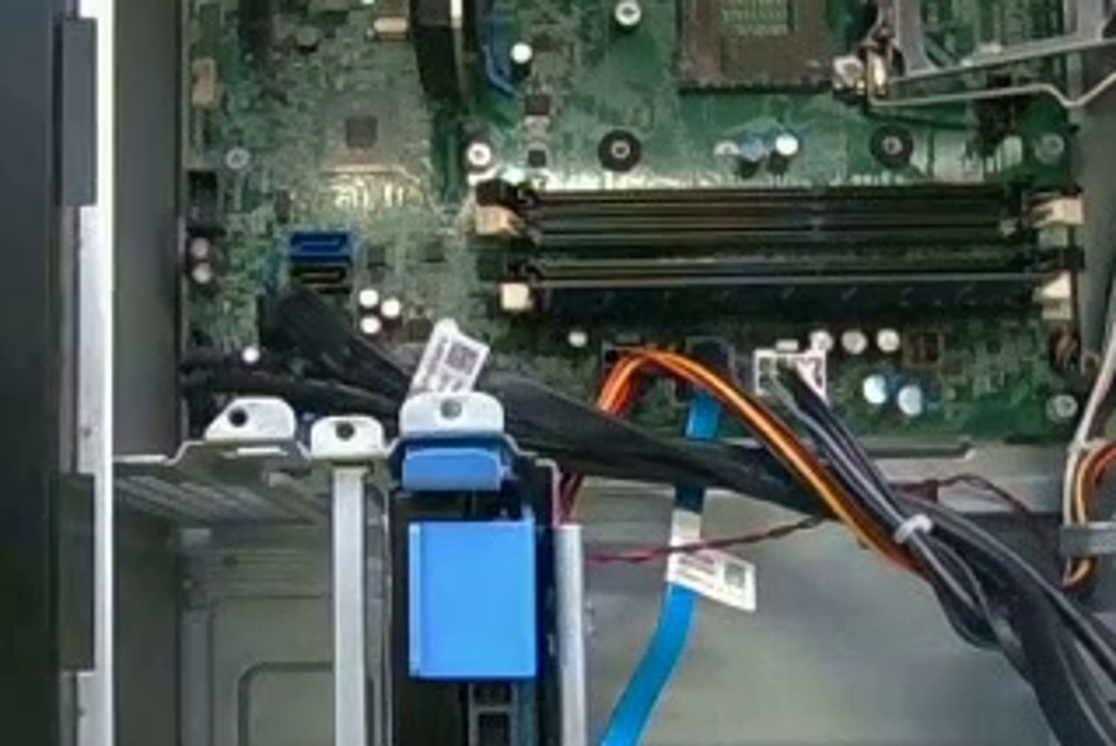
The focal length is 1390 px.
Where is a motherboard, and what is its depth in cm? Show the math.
Position in the image: (624, 5)
Edges: (190, 46), (1082, 57)
Apparent size = √((1082 − 190)² + (57 − 46)²) = 892 px
Real size ≈ 24.2 cm
Distance = focal length × real size / apparent size = 1390 × 24.2 / 892 = 37.7 cm
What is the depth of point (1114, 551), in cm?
34.3
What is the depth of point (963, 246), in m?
0.376
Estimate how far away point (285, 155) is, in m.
0.382
